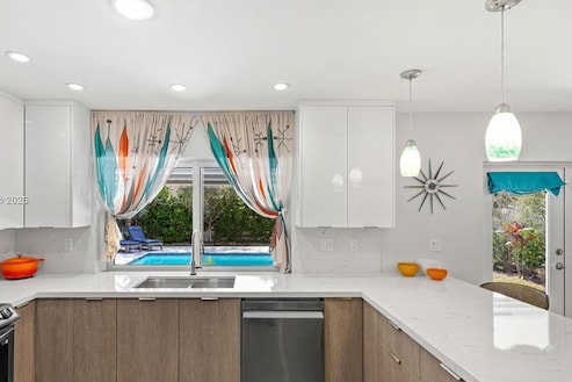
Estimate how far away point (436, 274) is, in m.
2.863
